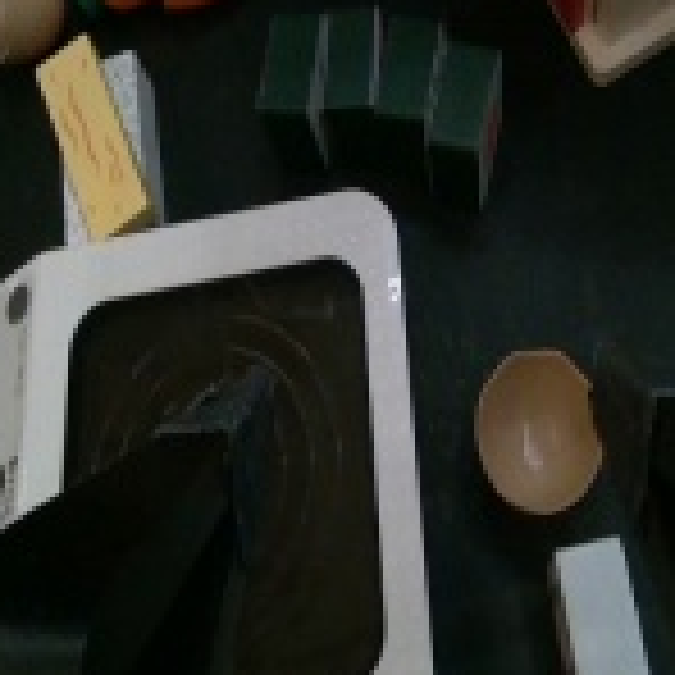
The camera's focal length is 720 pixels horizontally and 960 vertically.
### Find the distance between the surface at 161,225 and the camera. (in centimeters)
31.4 centimeters

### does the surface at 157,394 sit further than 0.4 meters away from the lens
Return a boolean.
false

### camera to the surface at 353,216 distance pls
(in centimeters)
27.5 centimeters

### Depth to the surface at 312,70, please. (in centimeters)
28.9 centimeters

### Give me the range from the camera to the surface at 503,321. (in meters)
0.283 meters

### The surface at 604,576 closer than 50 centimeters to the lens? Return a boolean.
true

